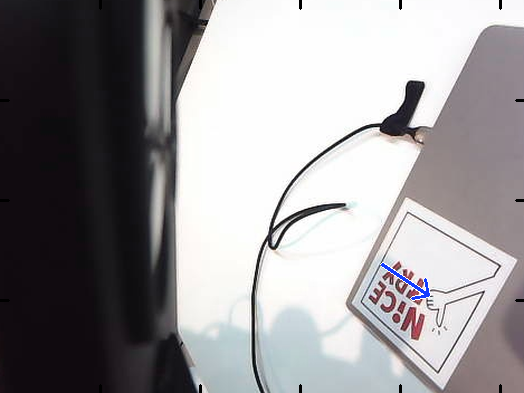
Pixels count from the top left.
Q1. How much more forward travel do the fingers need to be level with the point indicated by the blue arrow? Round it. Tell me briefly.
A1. Looks like 18 centimeters.

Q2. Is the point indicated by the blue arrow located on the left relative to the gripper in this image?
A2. nope

